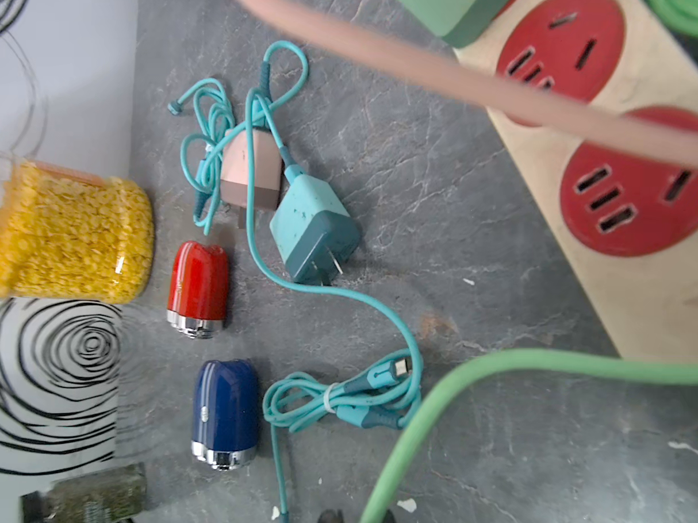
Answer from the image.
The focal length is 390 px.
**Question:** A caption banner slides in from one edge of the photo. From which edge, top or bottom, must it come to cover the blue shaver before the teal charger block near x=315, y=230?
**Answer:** bottom

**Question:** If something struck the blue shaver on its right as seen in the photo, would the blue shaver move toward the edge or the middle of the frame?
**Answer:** the edge

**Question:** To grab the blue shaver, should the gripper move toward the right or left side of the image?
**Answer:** left

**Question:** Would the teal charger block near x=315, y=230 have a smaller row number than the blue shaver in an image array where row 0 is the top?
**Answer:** yes

